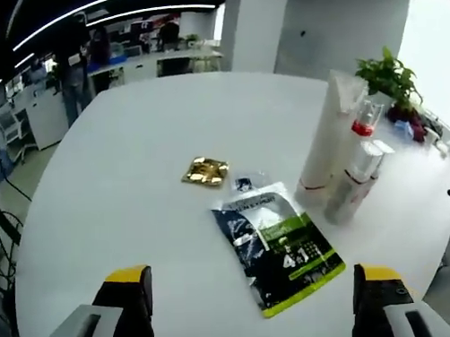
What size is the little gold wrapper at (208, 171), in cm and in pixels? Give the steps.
Actual span ≈ 6.0 cm
Edge pixels: (189, 168), (225, 175)
Apparent span = √((225 - 189)² + (175 - 168)²) = 37 px
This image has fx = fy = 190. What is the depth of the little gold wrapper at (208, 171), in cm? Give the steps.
Depth = focal length · actual span / apparent span = 190 · 6.0 / 37 = 30.8 cm
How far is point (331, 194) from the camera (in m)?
0.240
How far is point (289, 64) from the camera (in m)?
2.675
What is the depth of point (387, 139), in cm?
54.3
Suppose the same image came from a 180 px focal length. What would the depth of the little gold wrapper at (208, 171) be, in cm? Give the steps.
Depth = focal length · actual span / apparent span = 180 · 6.0 / 37 = 29.2 cm
